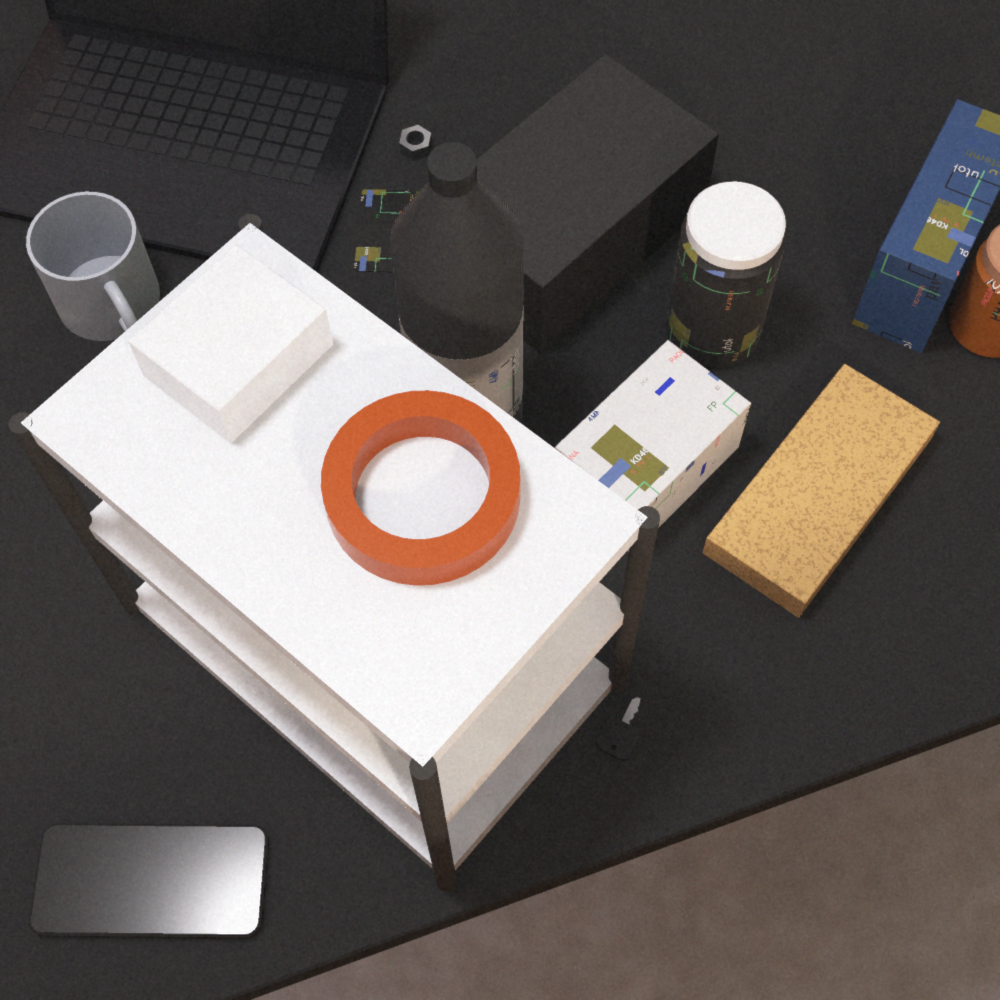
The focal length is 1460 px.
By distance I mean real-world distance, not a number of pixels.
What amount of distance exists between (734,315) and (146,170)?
529 millimetres

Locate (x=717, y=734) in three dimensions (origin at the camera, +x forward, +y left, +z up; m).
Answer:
(1.044, -0.156, -0.168)

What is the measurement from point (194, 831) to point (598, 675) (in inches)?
11.94

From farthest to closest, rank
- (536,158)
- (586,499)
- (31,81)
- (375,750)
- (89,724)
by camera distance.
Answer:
(31,81), (536,158), (89,724), (375,750), (586,499)

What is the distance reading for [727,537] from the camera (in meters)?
1.081

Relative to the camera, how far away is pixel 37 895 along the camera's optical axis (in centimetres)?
99.0

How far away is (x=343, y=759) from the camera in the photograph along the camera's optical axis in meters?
1.021

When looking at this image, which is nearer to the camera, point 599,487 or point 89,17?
point 599,487

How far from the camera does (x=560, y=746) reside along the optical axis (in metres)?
1.035

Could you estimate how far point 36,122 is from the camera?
128.6cm

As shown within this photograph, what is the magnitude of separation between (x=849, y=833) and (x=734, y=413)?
93.8cm

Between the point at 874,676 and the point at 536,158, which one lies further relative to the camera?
the point at 536,158

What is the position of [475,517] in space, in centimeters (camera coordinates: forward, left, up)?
(78.6, 1.3, -0.9)

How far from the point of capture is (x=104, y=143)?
4.185ft

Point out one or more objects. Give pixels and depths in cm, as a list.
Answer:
- bottle (463, 277): 92.8 cm
- nut (415, 136): 128.3 cm

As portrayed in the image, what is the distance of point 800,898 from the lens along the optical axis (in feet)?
5.913

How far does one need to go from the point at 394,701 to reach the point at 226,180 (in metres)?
0.647

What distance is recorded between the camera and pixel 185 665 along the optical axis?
3.515 feet
